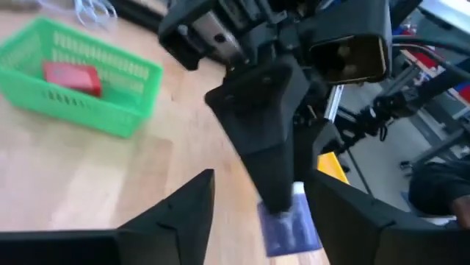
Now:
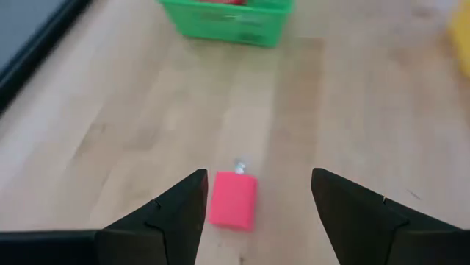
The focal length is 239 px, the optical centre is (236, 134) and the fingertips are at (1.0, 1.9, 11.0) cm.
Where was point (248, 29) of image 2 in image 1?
[107, 120]
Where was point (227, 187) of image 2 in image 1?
out of view
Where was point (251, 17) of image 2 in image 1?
[113, 112]
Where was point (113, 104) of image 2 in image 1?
out of view
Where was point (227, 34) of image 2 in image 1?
[82, 119]
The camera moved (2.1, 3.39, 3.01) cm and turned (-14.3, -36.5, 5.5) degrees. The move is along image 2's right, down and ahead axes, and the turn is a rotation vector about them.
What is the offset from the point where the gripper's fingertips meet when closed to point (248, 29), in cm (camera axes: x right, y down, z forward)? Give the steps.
Same point in image 1: (107, 120)
Lens distortion: small
Corrected for the turn = (107, 120) rotated by (14.3, 36.5, -5.5) degrees = (266, 66)
Disparity in y = 66 - 29 = 37 px
Pixels from centre = 66 - 134 = -68 px
Depth = (focal length * move down - pixels from centre * move ahead) / disparity = (239 * 3.39 - (-68) * 3.01) / 37 = (810.21 - (-204.68)) / 37 = 1014.89 / 37 = 27.4 cm
Right of the camera ~ 1.4 cm
Down from the camera ~ -12.2 cm
Offset = (right, down, depth) - fingertips = (1.4, -12.2, 27.4) - (1.0, 1.9, 11.0) = (0.4, -14.1, 16.4) cm
If I closed now, would that point be between the fingertips? no
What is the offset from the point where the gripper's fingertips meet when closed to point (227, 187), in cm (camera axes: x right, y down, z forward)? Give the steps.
Same point in image 1: out of view, so can't triangulate
Depth by eye ~ 18.2 cm
Right of the camera = (x - centre x) * depth / focal length = (227 - 236) * 18.2 / 239 = -0.7 cm
Down from the camera = (y - centre y) * depth / focal length = (187 - 134) * 18.2 / 239 = 4.0 cm
Offset = (right, down, depth) - fingertips = (-0.7, 4.0, 18.2) - (1.0, 1.9, 11.0) = (-1.7, 2.1, 7.2) cm
If I closed now, would that point be between the fingertips? no
